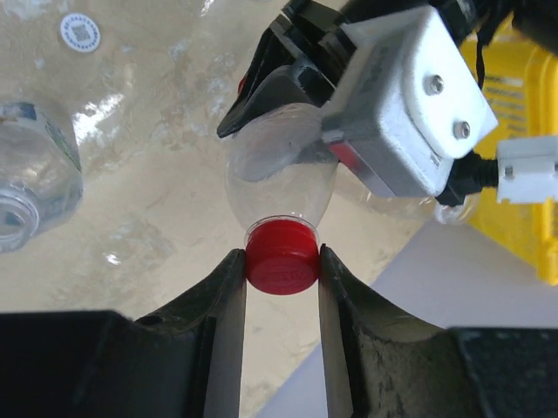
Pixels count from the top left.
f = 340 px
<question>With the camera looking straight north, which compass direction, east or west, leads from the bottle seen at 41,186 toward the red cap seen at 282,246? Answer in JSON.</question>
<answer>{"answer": "east"}</answer>
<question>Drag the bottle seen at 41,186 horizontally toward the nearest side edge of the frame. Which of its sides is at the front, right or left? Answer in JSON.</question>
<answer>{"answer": "left"}</answer>
